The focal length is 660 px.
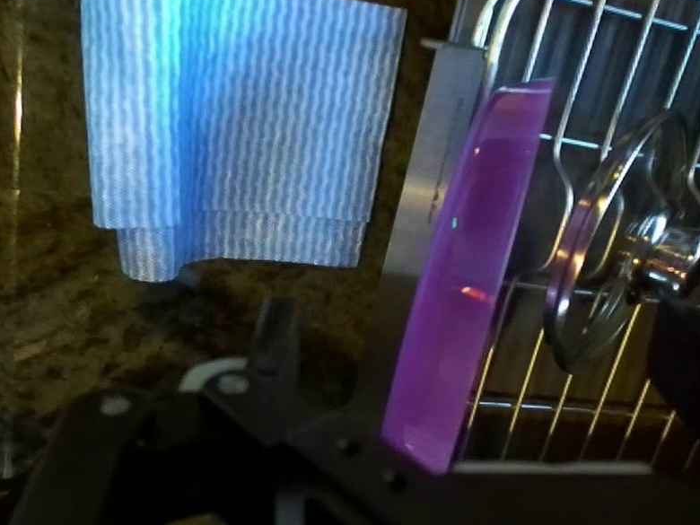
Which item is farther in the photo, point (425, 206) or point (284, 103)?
point (284, 103)

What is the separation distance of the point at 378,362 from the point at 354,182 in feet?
0.36

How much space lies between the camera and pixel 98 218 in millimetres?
345

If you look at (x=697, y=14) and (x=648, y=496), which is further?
(x=697, y=14)

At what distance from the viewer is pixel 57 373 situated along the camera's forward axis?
420 mm

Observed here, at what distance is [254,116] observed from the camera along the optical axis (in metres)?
0.38

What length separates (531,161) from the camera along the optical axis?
0.21 metres

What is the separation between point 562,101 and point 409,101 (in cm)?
8.8

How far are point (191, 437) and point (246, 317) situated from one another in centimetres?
32.2

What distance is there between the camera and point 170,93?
1.083 feet

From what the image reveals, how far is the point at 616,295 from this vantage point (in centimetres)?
35.2

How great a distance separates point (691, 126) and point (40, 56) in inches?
14.55

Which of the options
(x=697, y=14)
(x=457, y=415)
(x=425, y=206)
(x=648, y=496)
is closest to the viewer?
(x=648, y=496)

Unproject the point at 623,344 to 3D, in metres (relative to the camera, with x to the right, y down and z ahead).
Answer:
(0.184, 0.055, 0.445)

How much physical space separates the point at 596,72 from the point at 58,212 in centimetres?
31.7

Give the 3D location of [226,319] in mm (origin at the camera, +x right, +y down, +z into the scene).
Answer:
(-80, 37, 428)

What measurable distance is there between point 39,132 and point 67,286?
9.4 centimetres

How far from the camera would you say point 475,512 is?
7.7 cm

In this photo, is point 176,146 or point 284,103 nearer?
point 176,146

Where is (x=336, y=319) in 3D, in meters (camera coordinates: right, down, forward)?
(-0.009, 0.039, 0.443)

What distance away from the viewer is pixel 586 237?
0.30m

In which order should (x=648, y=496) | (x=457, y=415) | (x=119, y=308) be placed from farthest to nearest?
(x=119, y=308), (x=457, y=415), (x=648, y=496)

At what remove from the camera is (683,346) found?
0.14m
